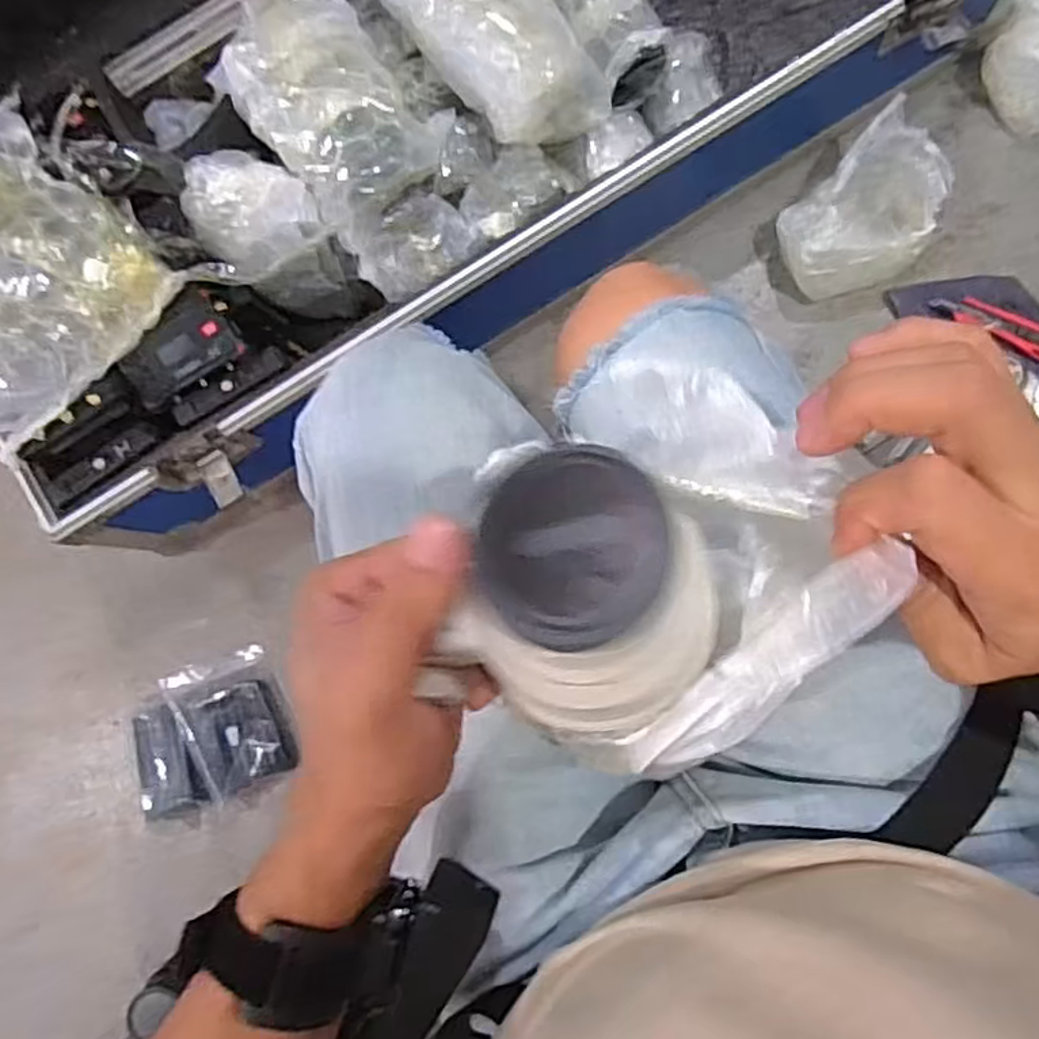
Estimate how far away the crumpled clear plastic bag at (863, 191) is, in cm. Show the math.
Edge pixels: (938, 145), (796, 289)
Real size: about 22.6 cm
Apparent size = sqrt((938 - 796)^2 + (289 - 145)^2) = 202 px
Focal length: about 800 px
Depth = focal length * real size / apparent size = 800 * 22.6 / 202 = 89.5 cm
